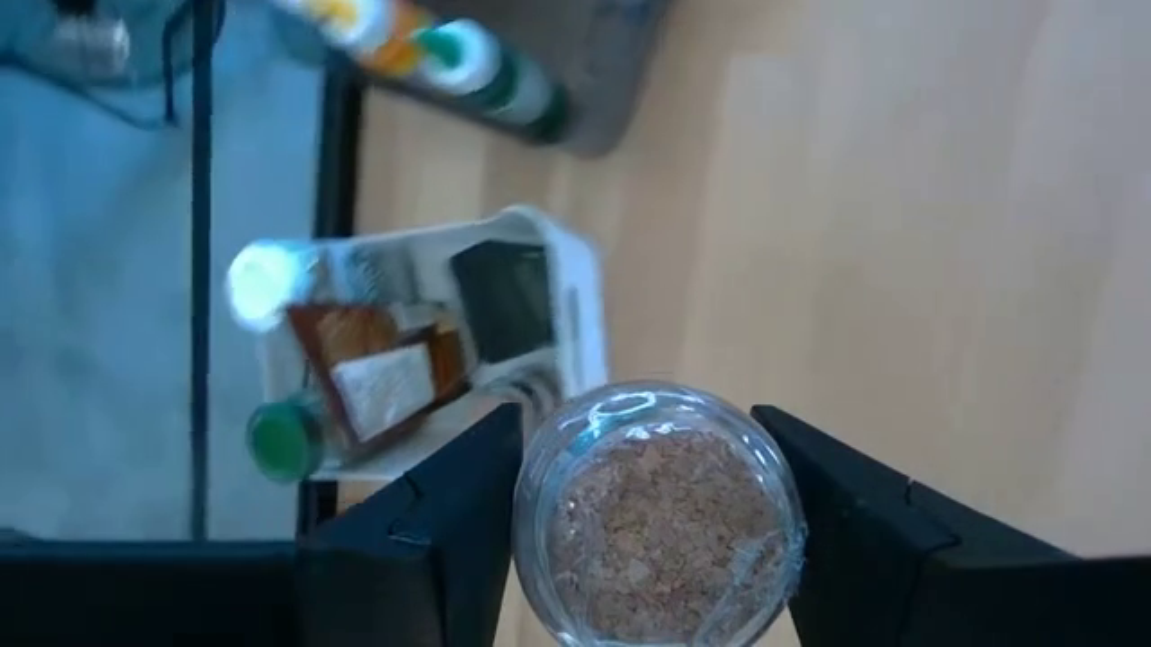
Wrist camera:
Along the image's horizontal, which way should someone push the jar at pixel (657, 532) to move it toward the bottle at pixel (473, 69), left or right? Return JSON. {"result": "left"}
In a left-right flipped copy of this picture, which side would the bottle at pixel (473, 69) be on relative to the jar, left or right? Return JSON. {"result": "right"}
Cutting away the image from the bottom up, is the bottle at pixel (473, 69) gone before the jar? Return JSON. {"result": "no"}
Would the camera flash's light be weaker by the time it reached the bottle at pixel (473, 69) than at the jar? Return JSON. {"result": "yes"}
